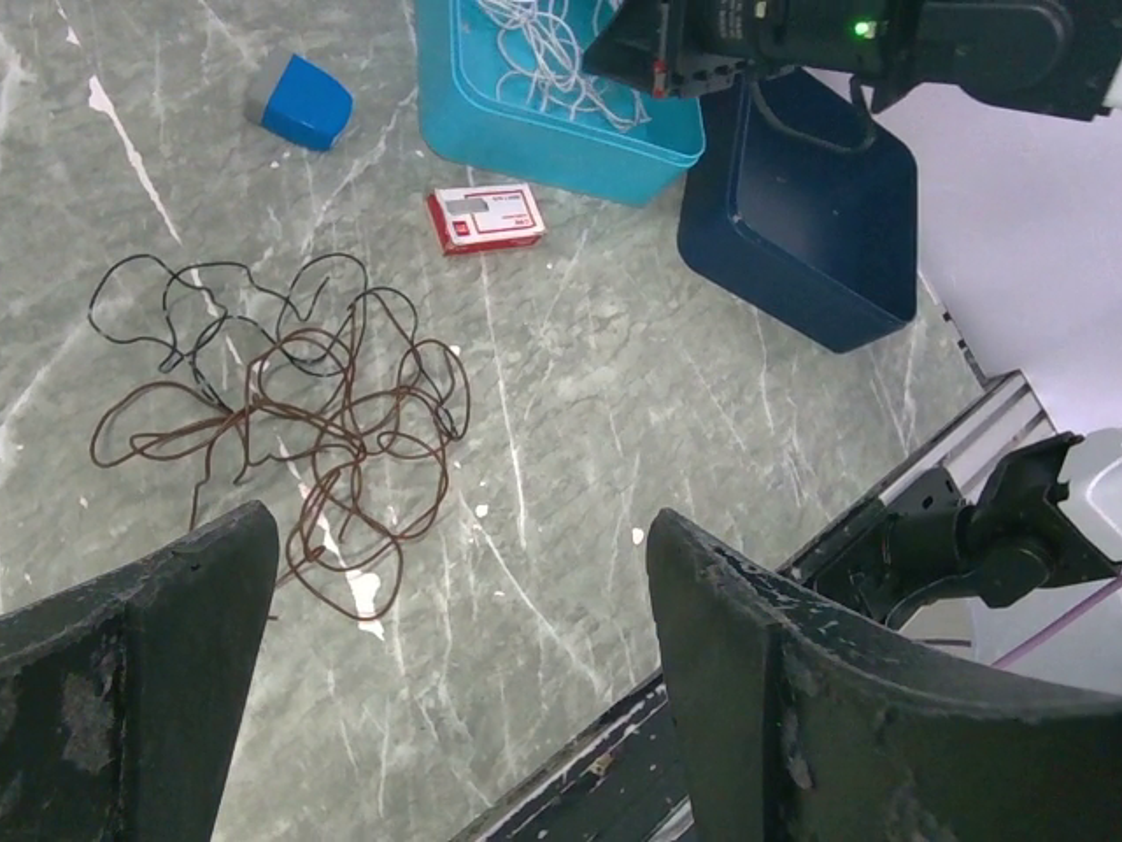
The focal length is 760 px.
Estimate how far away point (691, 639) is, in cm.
11.4
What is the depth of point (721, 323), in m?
0.552
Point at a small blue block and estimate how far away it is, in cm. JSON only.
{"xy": [298, 100], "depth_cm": 42.0}
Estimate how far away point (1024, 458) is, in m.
0.470
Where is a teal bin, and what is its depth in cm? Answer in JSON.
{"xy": [489, 132], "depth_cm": 45.7}
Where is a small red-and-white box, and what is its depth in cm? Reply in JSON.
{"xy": [484, 218], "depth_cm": 46.3}
